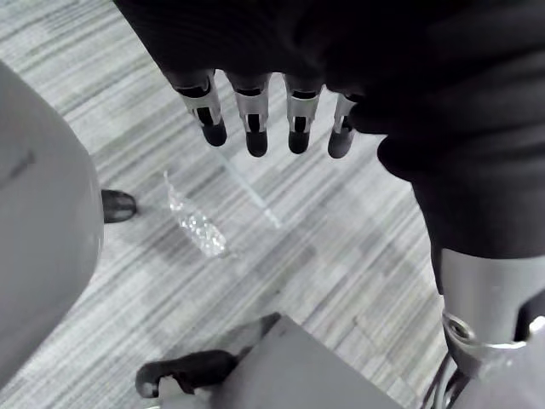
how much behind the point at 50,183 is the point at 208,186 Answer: 0.443 m
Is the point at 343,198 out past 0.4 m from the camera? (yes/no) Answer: yes
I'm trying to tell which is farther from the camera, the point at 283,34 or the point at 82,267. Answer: the point at 82,267
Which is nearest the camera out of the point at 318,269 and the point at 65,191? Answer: the point at 65,191
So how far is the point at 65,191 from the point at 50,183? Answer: 0.010 m
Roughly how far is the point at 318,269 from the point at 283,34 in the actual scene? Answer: 0.650 m
